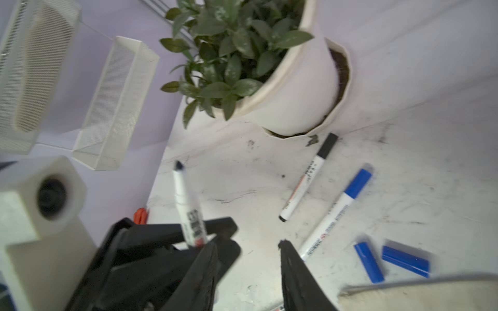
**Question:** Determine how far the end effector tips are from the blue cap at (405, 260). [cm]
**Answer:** Around 17 cm to the blue cap at (405, 260).

